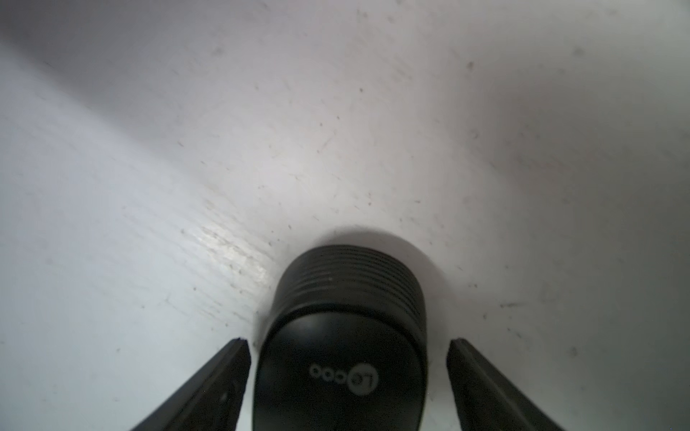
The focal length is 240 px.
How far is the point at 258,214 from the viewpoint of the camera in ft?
0.320

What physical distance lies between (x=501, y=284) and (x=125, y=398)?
6.55 inches

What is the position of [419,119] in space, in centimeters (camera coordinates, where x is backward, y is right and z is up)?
(-9.5, 2.9, 3.4)

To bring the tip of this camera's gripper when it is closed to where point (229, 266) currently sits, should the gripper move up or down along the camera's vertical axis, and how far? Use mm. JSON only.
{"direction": "up", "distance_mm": 31}

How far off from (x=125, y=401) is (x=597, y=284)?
0.672 feet

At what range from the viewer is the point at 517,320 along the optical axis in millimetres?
101

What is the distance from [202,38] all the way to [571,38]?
141 mm

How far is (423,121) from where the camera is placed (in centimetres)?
9.5

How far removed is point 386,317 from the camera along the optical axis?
76 millimetres

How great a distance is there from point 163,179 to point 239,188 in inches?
1.20

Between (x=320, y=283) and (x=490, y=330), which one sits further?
(x=490, y=330)

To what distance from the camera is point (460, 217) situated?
9.8 cm

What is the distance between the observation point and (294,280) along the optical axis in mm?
86

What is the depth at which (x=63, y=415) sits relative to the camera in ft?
0.344

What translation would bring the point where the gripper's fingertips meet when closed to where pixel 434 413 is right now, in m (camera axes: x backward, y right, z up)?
(-0.010, 0.038, -0.030)

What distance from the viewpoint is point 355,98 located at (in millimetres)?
94

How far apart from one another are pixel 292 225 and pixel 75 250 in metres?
0.089

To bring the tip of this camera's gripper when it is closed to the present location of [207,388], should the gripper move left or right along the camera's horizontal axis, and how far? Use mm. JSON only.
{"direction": "left", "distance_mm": 42}

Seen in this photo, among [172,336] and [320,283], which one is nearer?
[320,283]

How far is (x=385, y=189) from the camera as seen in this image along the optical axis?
9.7 cm

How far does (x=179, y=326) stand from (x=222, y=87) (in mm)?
93

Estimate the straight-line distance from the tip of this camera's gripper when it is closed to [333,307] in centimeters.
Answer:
3.1

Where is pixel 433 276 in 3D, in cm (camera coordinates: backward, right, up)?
(-10.0, 3.7, -2.4)

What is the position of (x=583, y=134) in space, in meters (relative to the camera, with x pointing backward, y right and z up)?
(-0.095, 0.094, 0.029)
